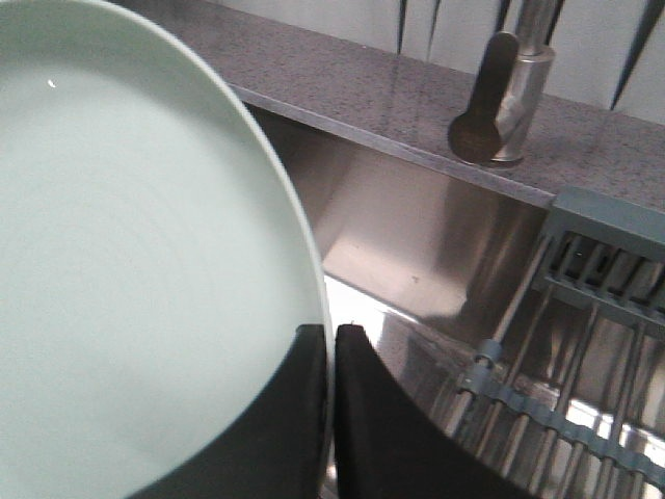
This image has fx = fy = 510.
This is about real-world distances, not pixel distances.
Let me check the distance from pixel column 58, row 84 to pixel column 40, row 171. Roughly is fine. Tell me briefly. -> About 3 centimeters apart.
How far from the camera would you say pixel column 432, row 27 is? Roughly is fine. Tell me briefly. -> I'd estimate 57 centimeters.
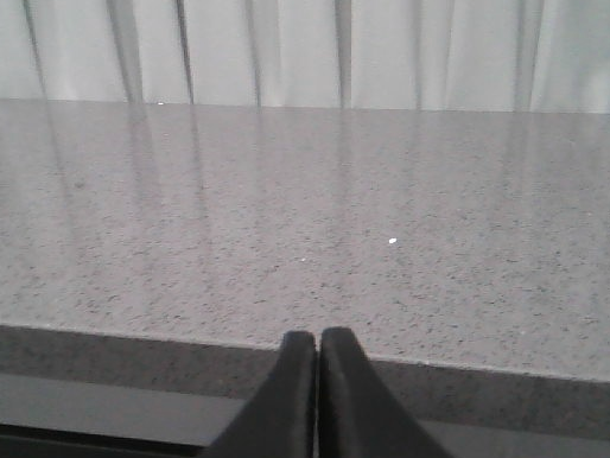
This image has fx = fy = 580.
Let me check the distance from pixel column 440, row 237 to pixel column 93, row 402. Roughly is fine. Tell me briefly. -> About 27 centimeters apart.
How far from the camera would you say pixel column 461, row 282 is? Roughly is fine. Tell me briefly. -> I'd estimate 39 centimeters.
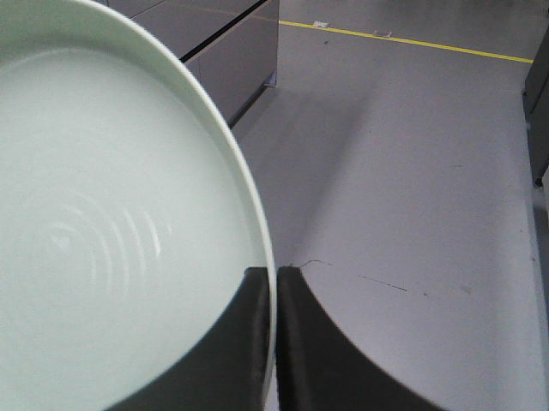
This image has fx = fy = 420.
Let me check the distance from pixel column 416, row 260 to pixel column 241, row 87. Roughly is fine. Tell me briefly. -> About 105 centimeters apart.
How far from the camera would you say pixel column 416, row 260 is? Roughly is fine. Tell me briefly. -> I'd estimate 140 centimeters.
